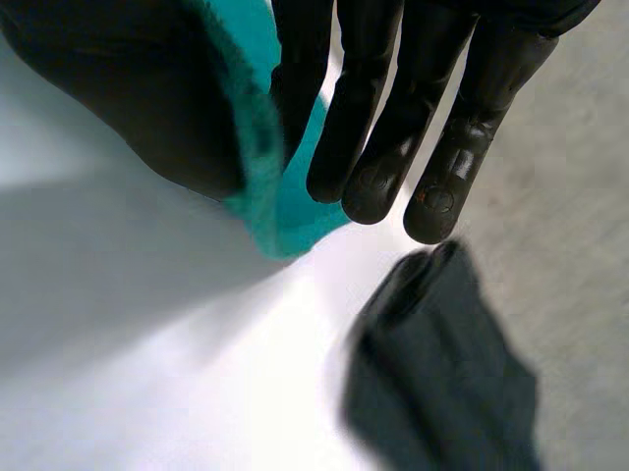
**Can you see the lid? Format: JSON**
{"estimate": false}

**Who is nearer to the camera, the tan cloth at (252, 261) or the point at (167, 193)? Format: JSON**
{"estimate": null}

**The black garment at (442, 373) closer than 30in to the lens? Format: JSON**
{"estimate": true}

